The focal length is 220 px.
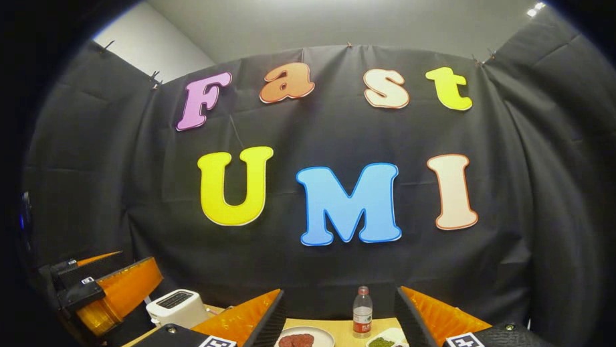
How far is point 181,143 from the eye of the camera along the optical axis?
871 millimetres

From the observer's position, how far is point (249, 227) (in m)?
0.751

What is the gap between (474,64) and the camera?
74.8 centimetres

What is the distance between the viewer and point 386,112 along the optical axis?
769 millimetres

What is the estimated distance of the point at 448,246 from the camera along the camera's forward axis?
60.1cm

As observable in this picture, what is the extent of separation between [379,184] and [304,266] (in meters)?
0.420

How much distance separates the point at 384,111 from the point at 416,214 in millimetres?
455

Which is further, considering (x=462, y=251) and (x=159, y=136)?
(x=159, y=136)

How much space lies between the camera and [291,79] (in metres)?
0.886

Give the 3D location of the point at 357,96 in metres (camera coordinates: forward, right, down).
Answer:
(0.808, 0.187, -0.361)

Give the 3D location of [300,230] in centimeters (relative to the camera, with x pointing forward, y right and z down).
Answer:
(72.0, -2.8, 22.3)

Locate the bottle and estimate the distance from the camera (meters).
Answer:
(362, 311), 0.500 meters

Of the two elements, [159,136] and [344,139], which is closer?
[344,139]

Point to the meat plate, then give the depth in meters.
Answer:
[303,343], 0.459 meters

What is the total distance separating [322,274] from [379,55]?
109.9cm

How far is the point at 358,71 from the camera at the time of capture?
0.840 metres

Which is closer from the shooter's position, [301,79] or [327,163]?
[327,163]

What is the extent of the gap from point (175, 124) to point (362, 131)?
865mm

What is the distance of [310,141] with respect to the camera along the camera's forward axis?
31.15 inches
